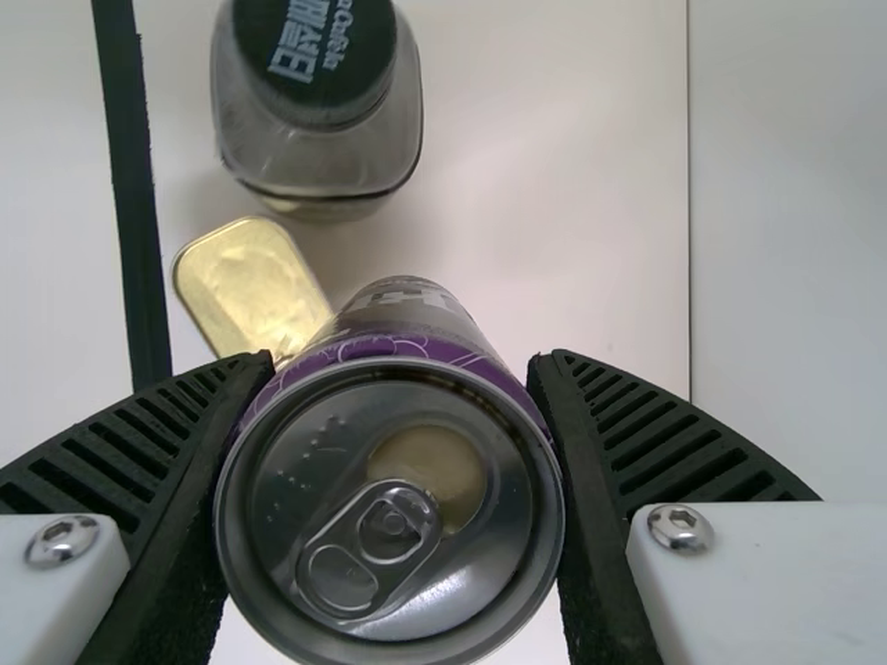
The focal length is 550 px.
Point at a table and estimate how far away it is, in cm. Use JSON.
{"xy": [555, 208], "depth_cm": 31.4}
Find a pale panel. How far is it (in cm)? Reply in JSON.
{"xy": [790, 277], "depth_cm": 26.9}
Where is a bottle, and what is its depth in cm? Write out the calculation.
Location: (320, 154)
Edges: (212, 107), (422, 107)
Apparent size = 422 - 212 = 210 px
Real size ≈ 6.4 cm
Distance = focal length * real size / apparent size = 550 * 6.4 / 210 = 16.8 cm
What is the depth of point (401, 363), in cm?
8.4
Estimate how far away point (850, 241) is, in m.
0.237
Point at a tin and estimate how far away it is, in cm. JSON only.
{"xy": [247, 277], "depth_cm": 23.8}
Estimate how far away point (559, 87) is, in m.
0.309
